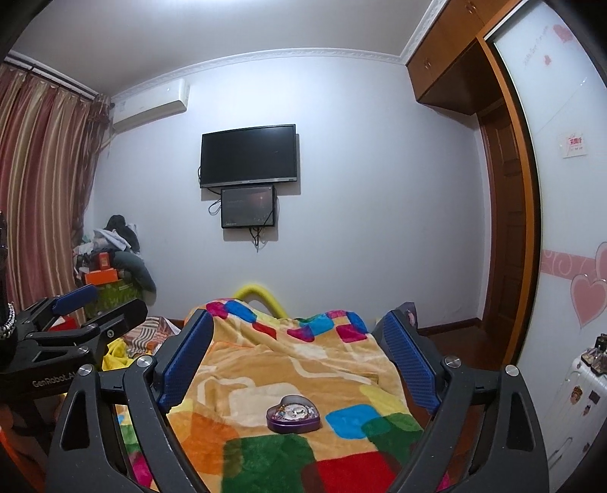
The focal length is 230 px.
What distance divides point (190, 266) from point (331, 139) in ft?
4.81

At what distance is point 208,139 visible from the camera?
155.7cm

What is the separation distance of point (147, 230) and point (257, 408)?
182.2 cm

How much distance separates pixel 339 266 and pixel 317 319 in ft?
2.47

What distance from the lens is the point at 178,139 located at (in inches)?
64.30

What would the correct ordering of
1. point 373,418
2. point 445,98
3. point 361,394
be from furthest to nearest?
point 445,98, point 361,394, point 373,418

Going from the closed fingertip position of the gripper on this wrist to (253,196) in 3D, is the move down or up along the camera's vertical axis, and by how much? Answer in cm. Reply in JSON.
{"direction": "up", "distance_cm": 41.3}

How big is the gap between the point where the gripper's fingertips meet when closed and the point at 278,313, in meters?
1.61

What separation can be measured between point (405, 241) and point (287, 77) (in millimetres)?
1648

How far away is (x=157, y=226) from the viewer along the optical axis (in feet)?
5.59

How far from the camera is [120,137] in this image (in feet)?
5.37

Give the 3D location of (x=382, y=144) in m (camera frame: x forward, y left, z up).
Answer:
(1.596, -0.679, 0.822)

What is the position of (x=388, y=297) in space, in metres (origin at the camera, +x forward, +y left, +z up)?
(1.712, -0.731, -0.367)

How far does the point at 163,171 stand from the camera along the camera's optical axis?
1.66 m

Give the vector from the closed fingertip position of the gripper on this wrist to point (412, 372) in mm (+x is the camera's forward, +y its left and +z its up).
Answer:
(-34, -57, -24)

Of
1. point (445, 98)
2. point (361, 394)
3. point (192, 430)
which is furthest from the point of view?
point (445, 98)

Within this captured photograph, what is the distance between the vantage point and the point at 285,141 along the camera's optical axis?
1550 millimetres

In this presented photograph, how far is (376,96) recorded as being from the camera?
5.098 feet

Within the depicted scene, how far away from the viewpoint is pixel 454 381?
0.226 feet

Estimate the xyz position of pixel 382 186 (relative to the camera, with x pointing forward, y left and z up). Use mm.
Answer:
(1628, -660, 483)

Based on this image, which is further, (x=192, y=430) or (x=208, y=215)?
(x=208, y=215)

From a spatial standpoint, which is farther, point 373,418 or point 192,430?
point 373,418

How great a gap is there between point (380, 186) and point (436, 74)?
1.05m

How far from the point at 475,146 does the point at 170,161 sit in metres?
2.75

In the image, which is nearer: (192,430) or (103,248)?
(192,430)

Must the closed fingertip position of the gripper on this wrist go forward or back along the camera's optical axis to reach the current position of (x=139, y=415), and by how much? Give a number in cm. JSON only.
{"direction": "back", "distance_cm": 7.6}

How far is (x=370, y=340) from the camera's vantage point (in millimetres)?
835
